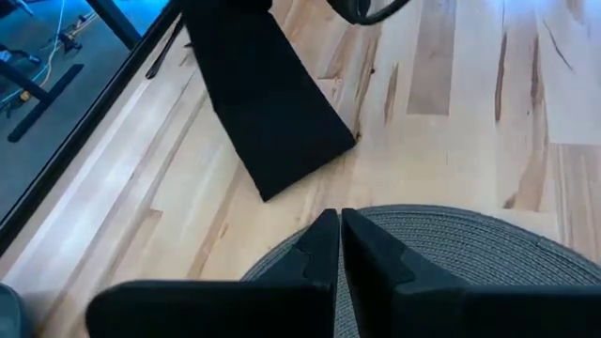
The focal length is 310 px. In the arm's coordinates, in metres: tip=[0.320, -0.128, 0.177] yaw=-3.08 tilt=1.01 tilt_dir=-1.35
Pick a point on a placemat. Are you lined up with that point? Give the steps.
Placemat: pixel (488, 245)
Spot straight below the gripper: (369, 323)
Gap right in the picture ≈ 0.107 m
Gap up in the picture ≈ 0.053 m
Picture right, in the arm's axes = (cos(yaw), sin(yaw)) = (cos(-3.08), sin(-3.08)) = (-0.998, -0.062)
Picture up, in the arm's axes = (-sin(yaw), cos(yaw)) = (0.062, -0.998)
Move = gap right × picture right + gap up × picture up = 0.107 × (-0.998, -0.062) + 0.053 × (0.062, -0.998) = (-0.103, -0.060) m
New position = tip + move = (0.320, -0.128) + (-0.103, -0.060) = (0.217, -0.188) m
Length of the move = √((-0.103)² + (-0.060)²) = 0.119 m
Lined up (within 0.02 m)? 0.119 ≥ 0.02, so no
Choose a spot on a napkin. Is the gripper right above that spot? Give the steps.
Napkin: pixel (268, 112)
Spot straight below the gripper: (369, 323)
Gap right in the picture ≈ -0.095 m
Gap up in the picture ≈ 0.246 m
Picture right, in the arm's axes = (cos(yaw), sin(yaw)) = (cos(-3.08), sin(-3.08)) = (-0.998, -0.062)
Picture up, in the arm's axes = (-sin(yaw), cos(yaw)) = (0.062, -0.998)
Move = gap right × picture right + gap up × picture up = -0.095 × (-0.998, -0.062) + 0.246 × (0.062, -0.998) = (0.110, -0.240) m
New position = tip + move = (0.320, -0.128) + (0.110, -0.240) = (0.430, -0.368) m
Length of the move = √(0.110² + (-0.240)²) = 0.264 m
Lined up (within 0.02 m)? 0.264 ≥ 0.02, so no
